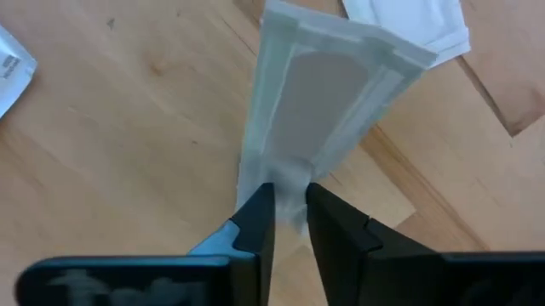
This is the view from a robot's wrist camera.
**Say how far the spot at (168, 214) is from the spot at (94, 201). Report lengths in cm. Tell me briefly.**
Approximately 2.2 centimeters.

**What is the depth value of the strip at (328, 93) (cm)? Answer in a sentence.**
Its depth is about 9.2 centimeters.

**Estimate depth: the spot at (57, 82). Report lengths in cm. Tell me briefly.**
7.3 centimeters or so.

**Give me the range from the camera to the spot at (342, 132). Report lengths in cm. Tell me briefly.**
Close to 9.7 centimeters.

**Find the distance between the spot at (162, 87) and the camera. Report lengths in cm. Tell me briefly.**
About 7.5 centimeters.

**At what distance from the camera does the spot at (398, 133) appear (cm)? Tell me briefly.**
Around 8.2 centimeters.

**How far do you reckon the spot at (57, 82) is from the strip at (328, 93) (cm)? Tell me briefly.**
Best guess: 7.9 centimeters.

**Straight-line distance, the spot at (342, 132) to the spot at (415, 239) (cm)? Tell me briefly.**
About 4.5 centimeters, straight-line.

